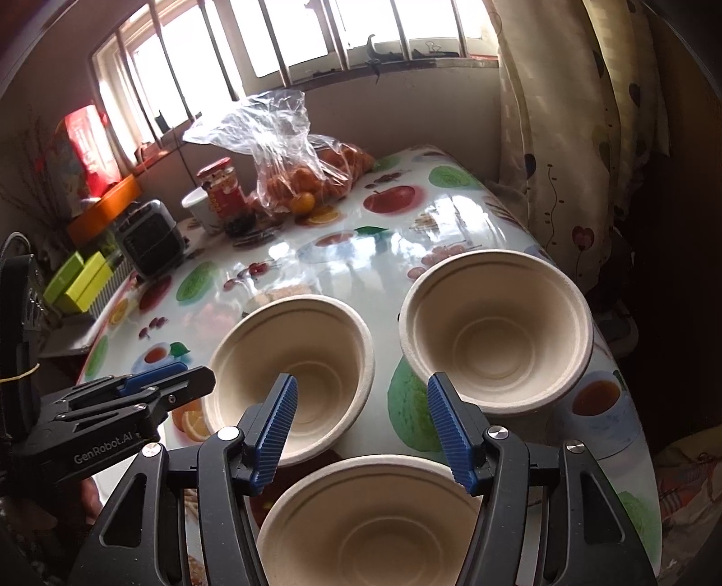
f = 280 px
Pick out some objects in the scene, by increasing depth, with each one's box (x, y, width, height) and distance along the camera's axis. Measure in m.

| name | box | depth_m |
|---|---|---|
| beige paper bowl | [399, 250, 194, 166] | 0.193 |
| beige paper bowl | [202, 295, 173, 171] | 0.215 |
| glass jar | [197, 157, 58, 80] | 0.372 |
| clear plastic bag | [184, 90, 190, 125] | 0.399 |
| white cup | [181, 187, 42, 48] | 0.419 |

